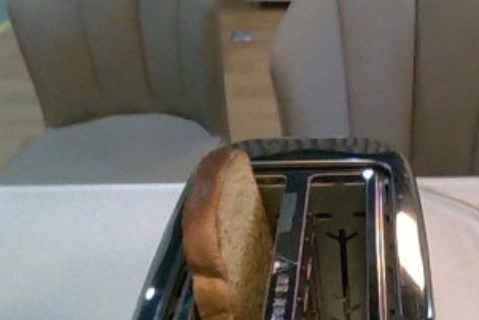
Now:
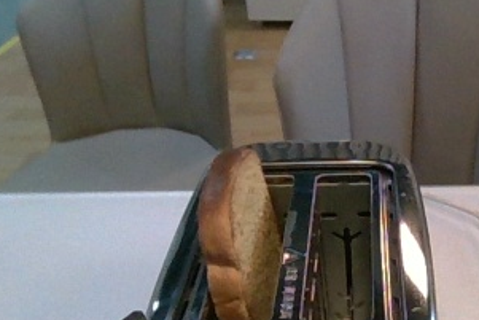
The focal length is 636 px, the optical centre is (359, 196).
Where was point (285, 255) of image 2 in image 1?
[276, 263]
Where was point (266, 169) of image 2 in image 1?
[257, 169]
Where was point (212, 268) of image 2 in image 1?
[198, 279]
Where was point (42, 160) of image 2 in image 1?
[37, 146]
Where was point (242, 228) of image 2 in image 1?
[230, 235]
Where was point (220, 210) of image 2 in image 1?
[206, 219]
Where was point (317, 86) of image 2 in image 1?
[314, 72]
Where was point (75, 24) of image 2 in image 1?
[67, 8]
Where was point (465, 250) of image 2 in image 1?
[465, 245]
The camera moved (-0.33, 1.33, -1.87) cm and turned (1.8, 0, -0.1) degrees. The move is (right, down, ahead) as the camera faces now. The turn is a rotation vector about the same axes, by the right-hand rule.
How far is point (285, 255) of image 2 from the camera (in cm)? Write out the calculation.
In image 1: (276, 263)
Lens distortion: small
Corrected for the turn = (276, 263) rotated by (-1.8, 0, 0.1) degrees = (276, 283)
Disparity in y = 283 - 255 = 28 px
Pixels from centre = 283 - 196 = 87 px
Depth = (focal length * move down - pixels from centre * move ahead) / disparity = (636 * 1.33 - 87 * (-1.87)) / 28 = (845.88 - (-162.69)) / 28 = 1008.57 / 28 = 36.0 cm
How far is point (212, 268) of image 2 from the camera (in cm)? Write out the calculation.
In image 1: (198, 279)
Lens distortion: small
Corrected for the turn = (198, 279) rotated by (-1.8, 0, 0.1) degrees = (197, 299)
Disparity in y = 299 - 268 = 31 px
Pixels from centre = 299 - 196 = 103 px
Depth = (focal length * move down - pixels from centre * move ahead) / disparity = (636 * 1.33 - 103 * (-1.87)) / 31 = (845.88 - (-192.61)) / 31 = 1038.49 / 31 = 33.5 cm
